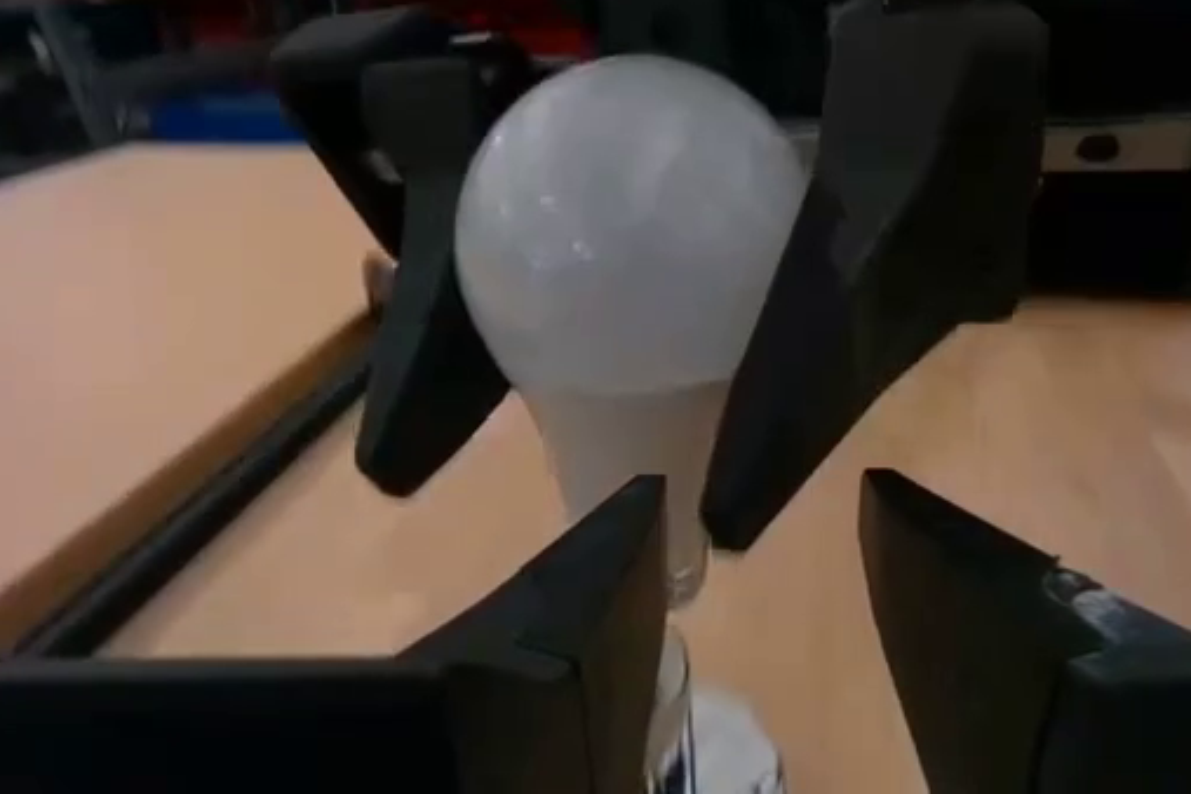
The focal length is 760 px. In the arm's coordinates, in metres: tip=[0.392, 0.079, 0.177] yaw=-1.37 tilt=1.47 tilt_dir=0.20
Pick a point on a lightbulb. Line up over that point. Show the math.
Lightbulb: at (630, 231)
Spot straight below the gripper: (768, 510)
Gap right in the image ≈ -0.018 m
Gap up in the image ≈ 0.003 m
Image right, in the arm's axes = (cos(yaw), sin(yaw)) = (cos(-1.37), sin(-1.37)) = (0.199, -0.980)
Image up, in the arm's axes = (-sin(yaw), cos(yaw)) = (0.980, 0.199)
Move = gap right × image right + gap up × image up = -0.018 × (0.199, -0.980) + 0.003 × (0.980, 0.199) = (-0.001, 0.018) m
Target = tip + move = (0.392, 0.079) + (-0.001, 0.018) = (0.391, 0.097) m
Length of the move = √((-0.001)² + 0.018²) = 0.018 m
Lined up already (within 0.02 m)? 0.018 < 0.02, so yes
